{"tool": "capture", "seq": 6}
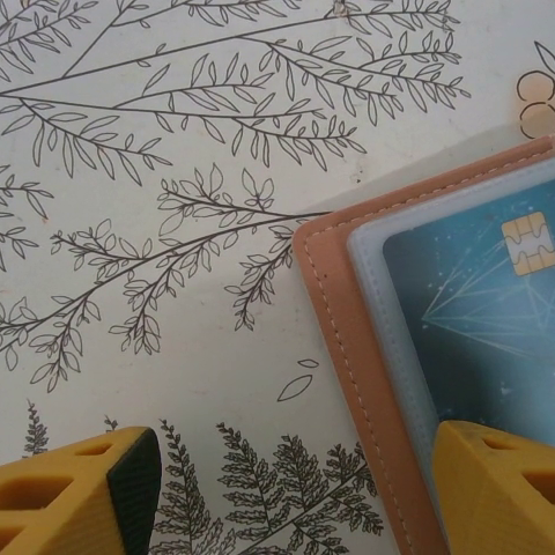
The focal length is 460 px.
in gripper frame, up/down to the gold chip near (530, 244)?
Just 3.8 cm up.

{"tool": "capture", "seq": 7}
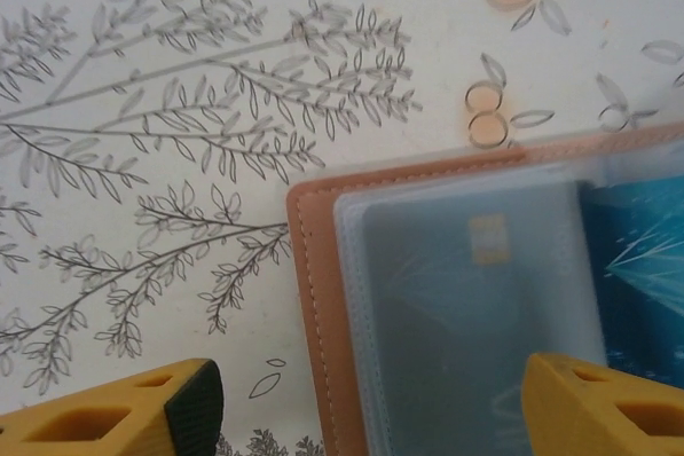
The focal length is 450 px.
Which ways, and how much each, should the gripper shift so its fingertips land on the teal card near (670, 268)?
About 6.4 cm right, 2.0 cm up and 1.2 cm forward.

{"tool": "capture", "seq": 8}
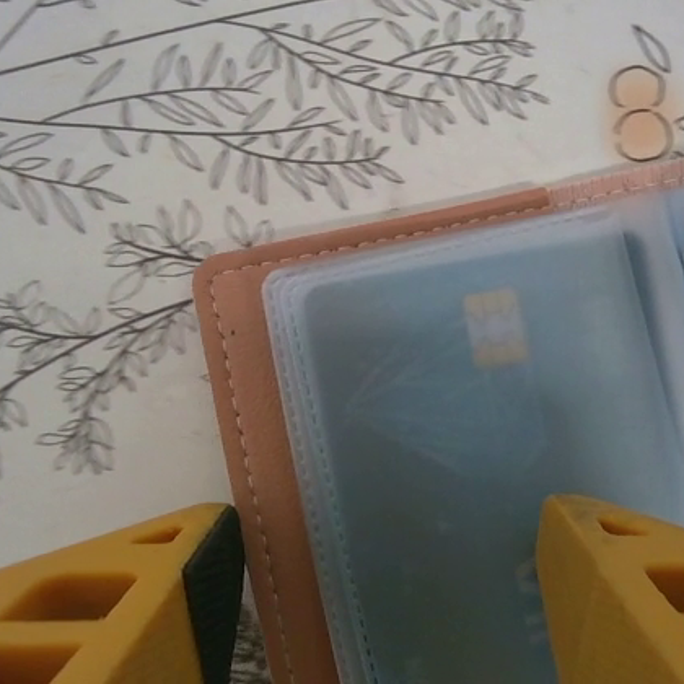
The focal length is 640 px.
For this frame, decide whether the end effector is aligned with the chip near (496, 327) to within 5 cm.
Yes

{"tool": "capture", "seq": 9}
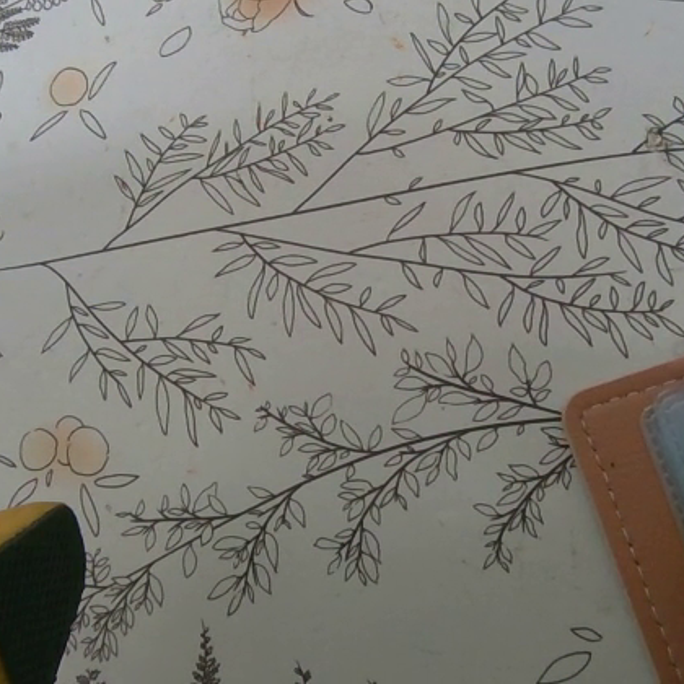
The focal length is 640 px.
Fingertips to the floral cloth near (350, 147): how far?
That's about 7.0 cm.

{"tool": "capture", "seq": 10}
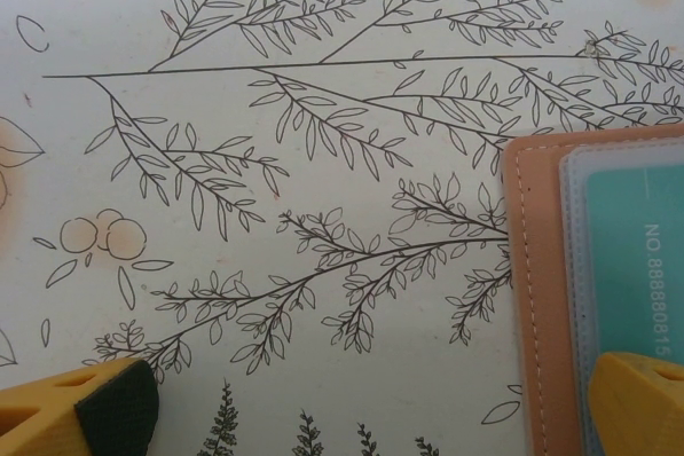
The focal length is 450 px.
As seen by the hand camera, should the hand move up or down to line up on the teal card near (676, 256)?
Up, in the camera frame.

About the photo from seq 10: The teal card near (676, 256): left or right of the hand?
Right for the teal card near (676, 256).

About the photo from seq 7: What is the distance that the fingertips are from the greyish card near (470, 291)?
My estimate: 3.1 cm.

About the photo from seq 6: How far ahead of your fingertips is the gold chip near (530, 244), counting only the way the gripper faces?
Approx. 1.7 cm.

